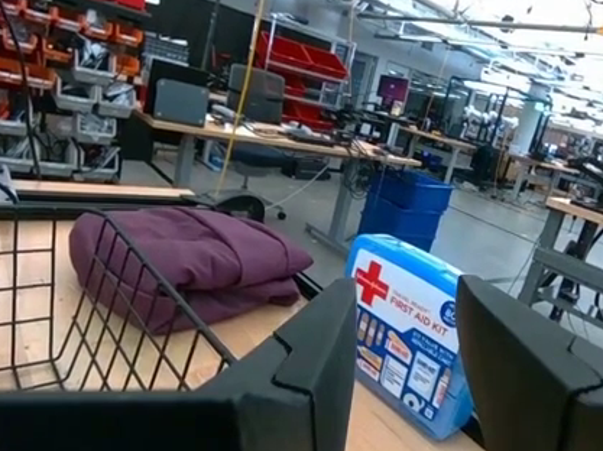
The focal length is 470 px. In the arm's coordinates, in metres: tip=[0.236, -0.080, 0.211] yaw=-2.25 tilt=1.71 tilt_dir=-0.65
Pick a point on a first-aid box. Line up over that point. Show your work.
First-aid box: pixel (409, 369)
Going straight down, the gripper lands: below the image
Gap right in the image ≈ 0.069 m
Gap up in the image ≈ 0.265 m
Image right, in the arm's axes = (cos(yaw), sin(yaw)) = (cos(-2.25), sin(-2.25)) = (-0.628, -0.778)
Image up, in the arm's axes = (-sin(yaw), cos(yaw)) = (0.778, -0.628)
Move = gap right × image right + gap up × image up = 0.069 × (-0.628, -0.778) + 0.265 × (0.778, -0.628) = (0.163, -0.220) m
Goal = tip + move = (0.236, -0.080) + (0.163, -0.220) = (0.399, -0.300) m
Distance to move = √(0.163² + (-0.220)²) = 0.274 m
Lined up before the move (within 0.02 m)? 0.274 ≥ 0.02, so no
